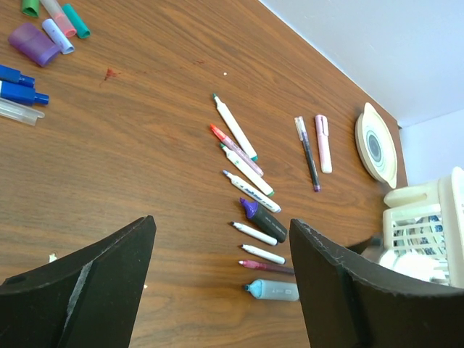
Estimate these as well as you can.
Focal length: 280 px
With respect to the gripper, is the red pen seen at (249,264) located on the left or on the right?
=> right
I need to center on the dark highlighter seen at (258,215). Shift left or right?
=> right
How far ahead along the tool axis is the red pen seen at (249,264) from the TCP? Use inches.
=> 3.0
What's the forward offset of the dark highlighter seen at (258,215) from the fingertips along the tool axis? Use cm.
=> 13.4
